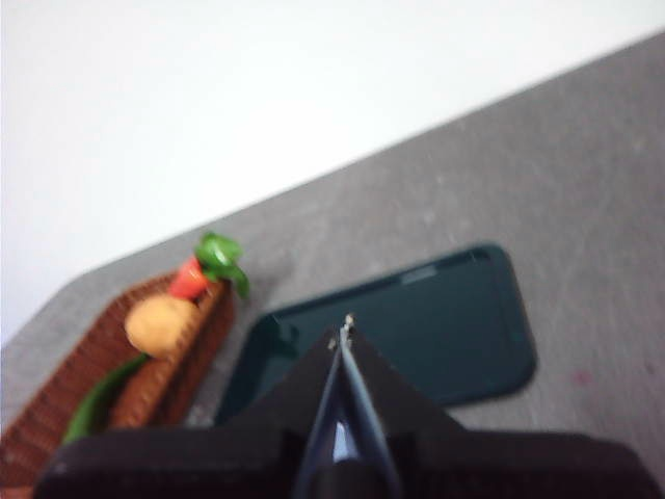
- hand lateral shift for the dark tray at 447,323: 8.4 centimeters right
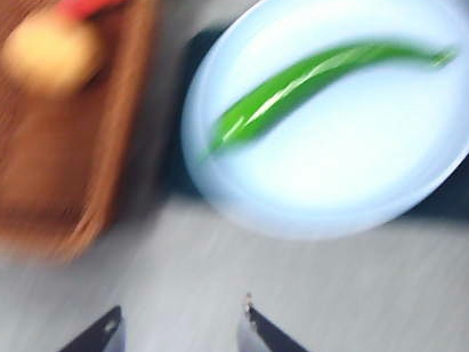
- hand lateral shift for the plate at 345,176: 10.8 centimeters right
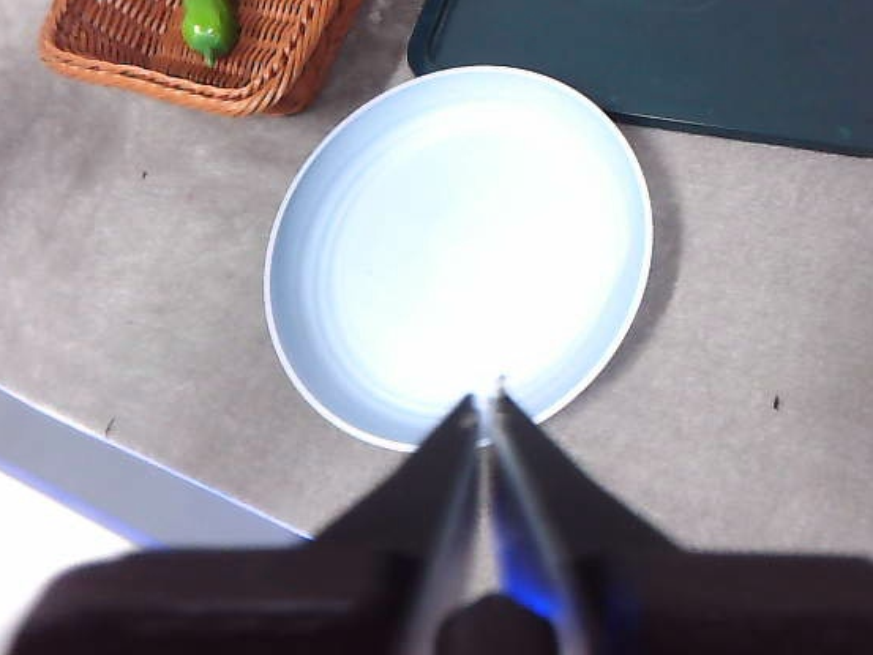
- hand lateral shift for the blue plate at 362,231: 6.8 centimeters left
